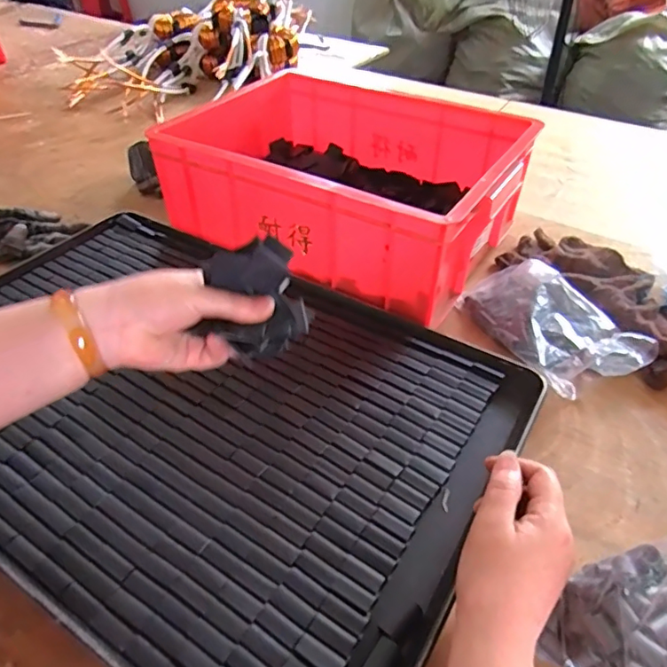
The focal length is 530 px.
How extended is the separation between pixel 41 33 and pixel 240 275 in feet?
5.437

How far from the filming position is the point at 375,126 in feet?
2.574

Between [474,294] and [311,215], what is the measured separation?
0.705ft

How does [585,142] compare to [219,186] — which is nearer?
[219,186]

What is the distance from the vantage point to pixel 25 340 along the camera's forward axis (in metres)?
0.336

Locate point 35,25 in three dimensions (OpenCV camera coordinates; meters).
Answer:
(-0.896, -0.928, 1.607)

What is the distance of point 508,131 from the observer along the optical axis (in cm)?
68.2

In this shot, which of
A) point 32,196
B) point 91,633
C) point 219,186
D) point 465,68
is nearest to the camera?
point 91,633

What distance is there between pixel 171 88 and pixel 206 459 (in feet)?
3.190

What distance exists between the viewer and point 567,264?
2.211 feet

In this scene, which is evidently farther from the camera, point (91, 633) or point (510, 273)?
point (510, 273)

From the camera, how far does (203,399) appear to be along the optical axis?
1.644 feet

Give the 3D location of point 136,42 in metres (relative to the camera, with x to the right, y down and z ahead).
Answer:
(-0.472, -0.697, 1.278)

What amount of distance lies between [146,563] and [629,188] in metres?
0.890

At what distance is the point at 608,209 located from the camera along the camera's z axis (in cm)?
83.5

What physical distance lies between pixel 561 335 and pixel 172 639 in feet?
1.452

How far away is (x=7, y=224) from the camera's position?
2.307 feet

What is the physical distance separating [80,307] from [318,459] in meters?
0.223

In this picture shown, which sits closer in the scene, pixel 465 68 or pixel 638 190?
pixel 638 190

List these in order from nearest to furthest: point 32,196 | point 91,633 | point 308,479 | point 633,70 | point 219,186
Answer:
point 91,633 < point 308,479 < point 219,186 < point 32,196 < point 633,70

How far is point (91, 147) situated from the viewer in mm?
953

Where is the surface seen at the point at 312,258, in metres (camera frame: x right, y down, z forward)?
(-0.024, -0.087, 0.621)

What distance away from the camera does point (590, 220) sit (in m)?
0.817
